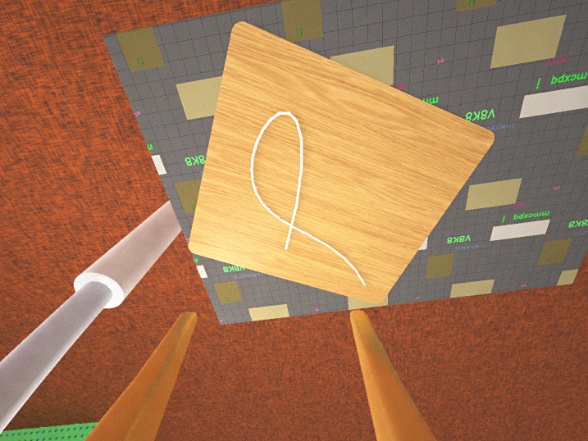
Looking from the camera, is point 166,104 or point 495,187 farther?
point 495,187

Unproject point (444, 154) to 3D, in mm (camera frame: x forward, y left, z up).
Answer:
(381, -233, 102)

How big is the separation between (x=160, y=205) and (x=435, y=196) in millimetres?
1078

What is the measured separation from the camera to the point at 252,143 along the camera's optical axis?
14.59 inches

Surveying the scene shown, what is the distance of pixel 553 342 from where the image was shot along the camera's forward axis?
1.53 metres

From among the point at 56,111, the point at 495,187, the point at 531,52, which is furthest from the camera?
the point at 56,111

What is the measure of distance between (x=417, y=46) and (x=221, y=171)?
12.68 inches

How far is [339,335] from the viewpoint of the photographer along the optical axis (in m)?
1.49

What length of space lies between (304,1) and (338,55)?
0.07 meters

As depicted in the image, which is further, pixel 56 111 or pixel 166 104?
pixel 56 111

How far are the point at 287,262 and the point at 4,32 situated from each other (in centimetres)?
122.9

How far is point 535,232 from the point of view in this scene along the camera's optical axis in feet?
1.46

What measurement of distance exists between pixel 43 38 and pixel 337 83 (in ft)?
3.63

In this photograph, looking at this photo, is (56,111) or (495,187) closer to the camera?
(495,187)

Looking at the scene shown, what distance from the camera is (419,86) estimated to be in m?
0.34

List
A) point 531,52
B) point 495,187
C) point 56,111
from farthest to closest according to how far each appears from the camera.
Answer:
point 56,111 → point 495,187 → point 531,52

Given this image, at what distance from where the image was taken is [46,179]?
1037 millimetres

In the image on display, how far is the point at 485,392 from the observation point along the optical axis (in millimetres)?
1767

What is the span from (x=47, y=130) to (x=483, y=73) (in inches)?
53.95

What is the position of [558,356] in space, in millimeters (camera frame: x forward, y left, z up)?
(1596, -1708, -886)

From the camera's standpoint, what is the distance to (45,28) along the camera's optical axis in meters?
0.81

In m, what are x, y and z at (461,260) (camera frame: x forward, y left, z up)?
(0.473, -0.320, -0.076)

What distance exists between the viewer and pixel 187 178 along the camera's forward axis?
0.40 meters
